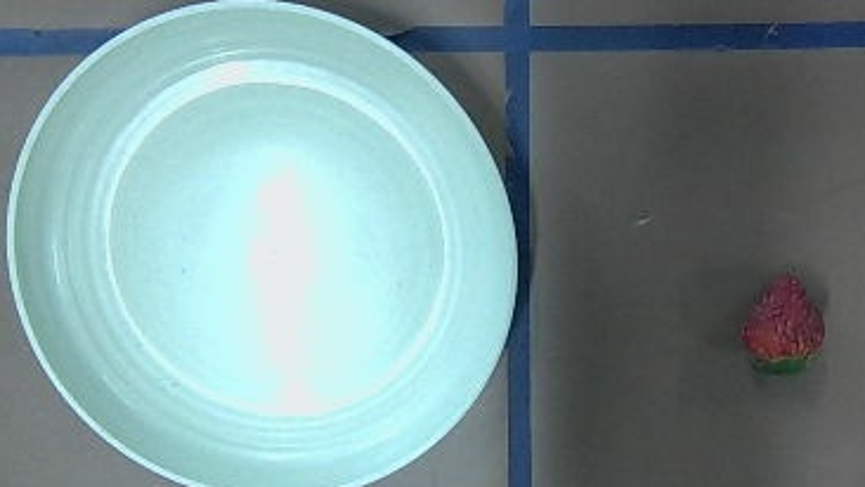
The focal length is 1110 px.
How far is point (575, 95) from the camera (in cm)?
43.9
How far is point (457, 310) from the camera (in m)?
0.449
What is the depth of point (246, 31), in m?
0.416
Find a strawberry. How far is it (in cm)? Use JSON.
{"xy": [783, 332], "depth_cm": 43.7}
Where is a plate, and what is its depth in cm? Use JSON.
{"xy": [263, 242], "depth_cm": 44.7}
